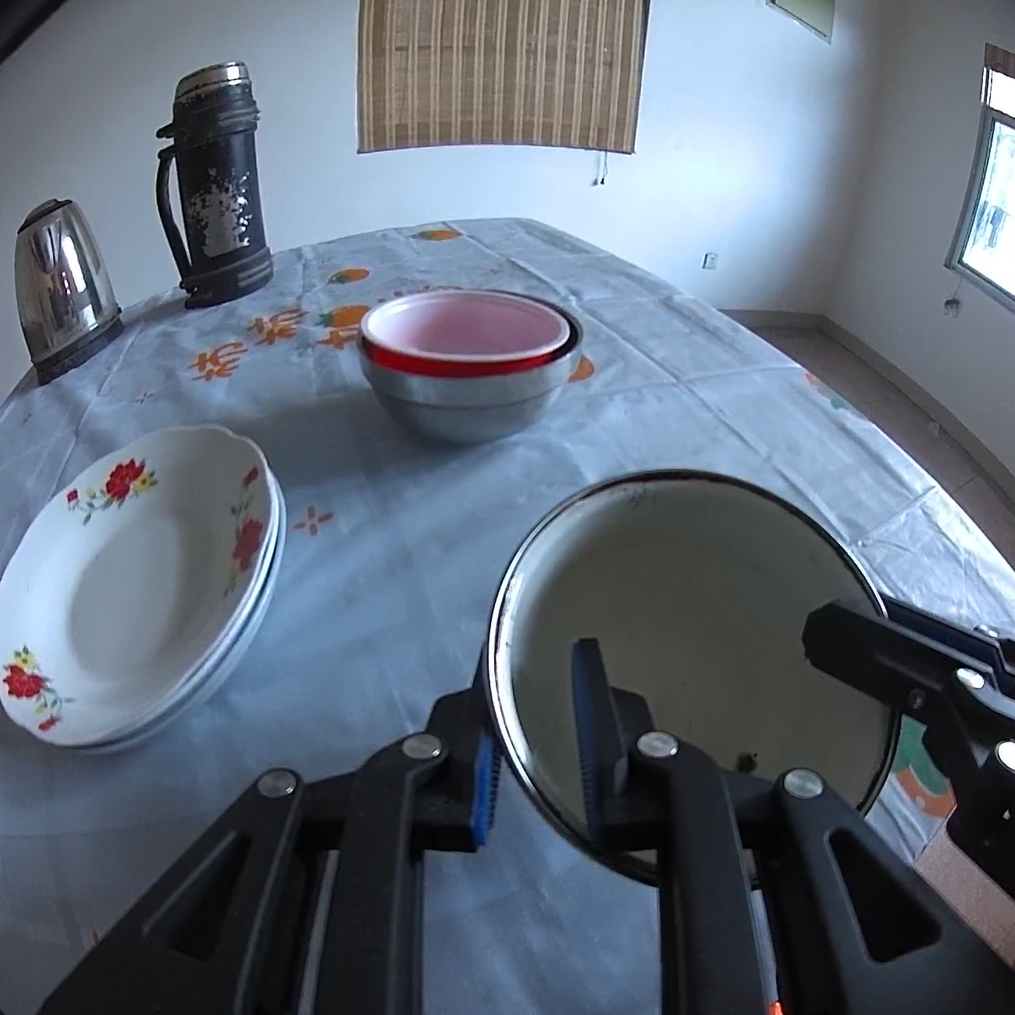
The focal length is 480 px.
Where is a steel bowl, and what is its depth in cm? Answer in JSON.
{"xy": [452, 410], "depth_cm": 22.3}
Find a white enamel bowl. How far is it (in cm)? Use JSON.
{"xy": [695, 576], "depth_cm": 13.2}
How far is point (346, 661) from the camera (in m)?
0.175
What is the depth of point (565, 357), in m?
0.232
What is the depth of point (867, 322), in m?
2.471
